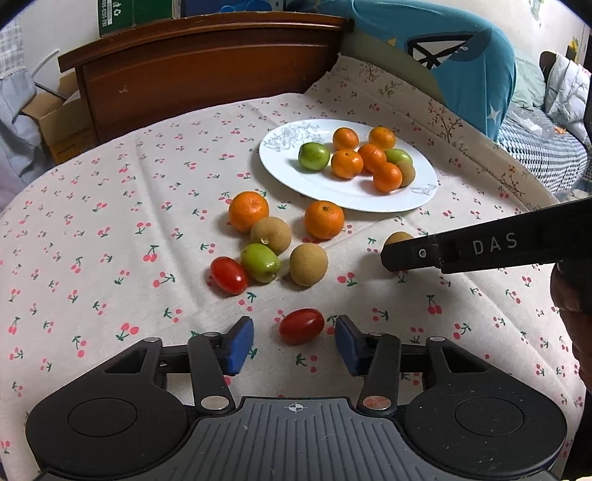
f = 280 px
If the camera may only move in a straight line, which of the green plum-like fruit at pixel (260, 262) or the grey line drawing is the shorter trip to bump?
the green plum-like fruit
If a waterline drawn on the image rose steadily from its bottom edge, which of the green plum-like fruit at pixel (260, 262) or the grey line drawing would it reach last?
the grey line drawing
